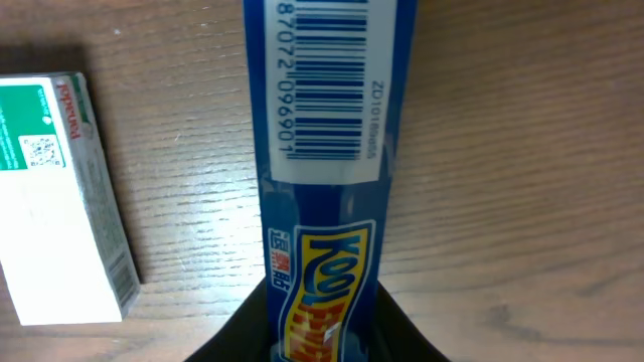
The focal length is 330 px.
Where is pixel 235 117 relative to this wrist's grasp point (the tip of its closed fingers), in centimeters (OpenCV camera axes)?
(-3.9, -6.4, 5.7)

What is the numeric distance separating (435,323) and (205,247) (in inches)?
5.70

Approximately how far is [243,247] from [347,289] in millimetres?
128

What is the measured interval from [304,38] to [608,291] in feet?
0.797

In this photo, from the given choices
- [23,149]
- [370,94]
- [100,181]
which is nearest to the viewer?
[370,94]

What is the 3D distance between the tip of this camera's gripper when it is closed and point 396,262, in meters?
0.100

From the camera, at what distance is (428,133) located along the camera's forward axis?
156 millimetres

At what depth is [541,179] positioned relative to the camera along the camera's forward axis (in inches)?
6.52

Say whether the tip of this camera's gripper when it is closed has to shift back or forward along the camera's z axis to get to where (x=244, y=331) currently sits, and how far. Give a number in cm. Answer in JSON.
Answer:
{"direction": "back", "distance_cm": 3.3}

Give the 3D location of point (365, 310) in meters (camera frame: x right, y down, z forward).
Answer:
(0.009, 0.026, 0.065)

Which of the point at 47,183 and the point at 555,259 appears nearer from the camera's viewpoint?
the point at 47,183

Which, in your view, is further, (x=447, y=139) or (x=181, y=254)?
(x=181, y=254)

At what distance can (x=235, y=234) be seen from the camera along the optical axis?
0.577 feet

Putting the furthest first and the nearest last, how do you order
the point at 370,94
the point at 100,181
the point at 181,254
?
the point at 181,254 → the point at 100,181 → the point at 370,94

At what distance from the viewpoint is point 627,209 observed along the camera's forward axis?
17.3 centimetres

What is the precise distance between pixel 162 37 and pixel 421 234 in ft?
0.516

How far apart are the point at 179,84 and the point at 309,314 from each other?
12.5 cm

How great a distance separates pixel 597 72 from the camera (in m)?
0.147

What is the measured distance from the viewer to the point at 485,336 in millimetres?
205

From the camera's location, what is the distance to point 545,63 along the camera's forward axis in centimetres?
14.5

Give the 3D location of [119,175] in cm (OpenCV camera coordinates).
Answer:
(-10.0, -0.2, 16.2)

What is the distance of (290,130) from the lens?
52 millimetres

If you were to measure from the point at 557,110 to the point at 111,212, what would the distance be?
22.1cm

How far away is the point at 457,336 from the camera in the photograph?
20.5 centimetres

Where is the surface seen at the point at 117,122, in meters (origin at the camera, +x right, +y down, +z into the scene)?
(-0.095, -0.027, 0.152)

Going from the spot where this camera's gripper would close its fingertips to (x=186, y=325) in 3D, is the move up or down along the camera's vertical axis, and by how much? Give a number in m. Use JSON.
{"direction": "down", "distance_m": 0.055}
